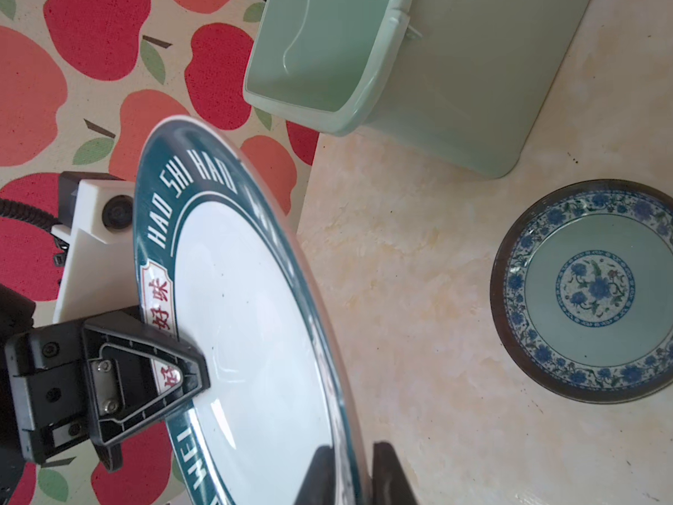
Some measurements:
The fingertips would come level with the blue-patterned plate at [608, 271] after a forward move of 6.9 inches.
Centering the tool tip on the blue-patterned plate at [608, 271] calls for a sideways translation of 7.5 inches right.
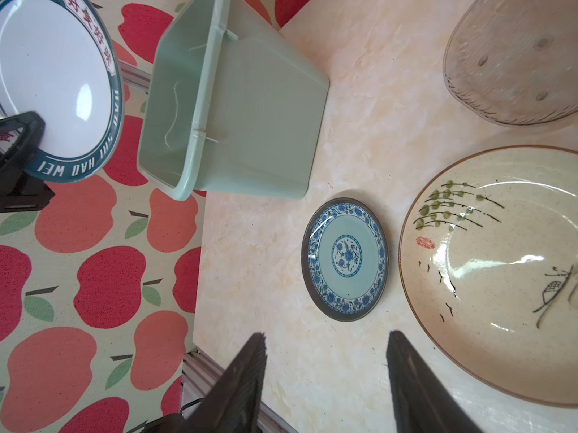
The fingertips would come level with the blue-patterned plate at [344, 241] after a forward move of 8.7 inches.
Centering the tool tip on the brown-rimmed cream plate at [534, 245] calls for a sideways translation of 7.0 inches right.
